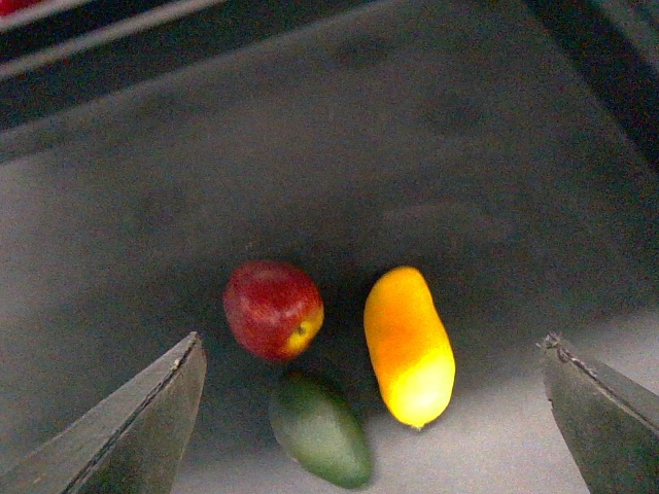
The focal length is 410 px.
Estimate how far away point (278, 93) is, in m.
0.431
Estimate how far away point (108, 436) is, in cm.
6.6
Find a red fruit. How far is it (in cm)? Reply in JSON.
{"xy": [273, 310], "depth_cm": 27.7}
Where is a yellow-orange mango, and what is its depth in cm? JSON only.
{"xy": [409, 345], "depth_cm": 26.3}
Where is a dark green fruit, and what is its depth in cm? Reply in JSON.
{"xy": [320, 428], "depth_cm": 25.7}
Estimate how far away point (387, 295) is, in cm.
28.7
